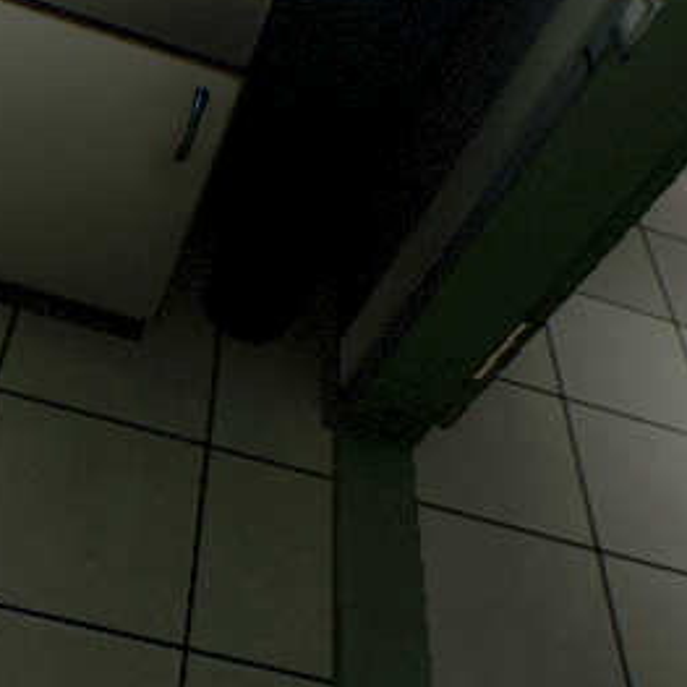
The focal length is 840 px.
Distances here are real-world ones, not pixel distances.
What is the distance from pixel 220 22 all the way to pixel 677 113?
2.43ft

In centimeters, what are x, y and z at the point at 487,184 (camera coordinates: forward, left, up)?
(168, -24, 27)

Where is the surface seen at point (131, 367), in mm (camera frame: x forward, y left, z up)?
(1934, 503, -58)

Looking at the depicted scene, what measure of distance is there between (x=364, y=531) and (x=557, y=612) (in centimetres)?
49

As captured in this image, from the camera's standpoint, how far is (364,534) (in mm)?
1863

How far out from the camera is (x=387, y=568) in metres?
1.83

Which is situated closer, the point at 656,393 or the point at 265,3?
the point at 265,3

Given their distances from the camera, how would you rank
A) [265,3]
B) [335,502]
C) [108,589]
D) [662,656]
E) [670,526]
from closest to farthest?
1. [265,3]
2. [108,589]
3. [335,502]
4. [662,656]
5. [670,526]

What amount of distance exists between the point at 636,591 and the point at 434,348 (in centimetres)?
81

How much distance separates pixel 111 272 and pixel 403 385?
70 cm

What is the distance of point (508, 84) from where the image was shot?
171cm

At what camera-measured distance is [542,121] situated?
157 centimetres

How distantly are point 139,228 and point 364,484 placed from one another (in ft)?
2.52

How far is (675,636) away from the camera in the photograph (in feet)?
6.89

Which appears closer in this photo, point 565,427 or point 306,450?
point 306,450

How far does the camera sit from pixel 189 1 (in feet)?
4.64

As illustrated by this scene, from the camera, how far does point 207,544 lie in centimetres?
169

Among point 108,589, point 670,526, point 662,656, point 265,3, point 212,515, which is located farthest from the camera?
point 670,526

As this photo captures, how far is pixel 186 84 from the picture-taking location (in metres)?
1.52

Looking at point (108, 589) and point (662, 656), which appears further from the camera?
point (662, 656)

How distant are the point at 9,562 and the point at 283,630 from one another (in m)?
0.57

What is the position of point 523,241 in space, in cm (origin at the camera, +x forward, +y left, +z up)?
(170, -31, 17)

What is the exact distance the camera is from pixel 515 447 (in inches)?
91.2
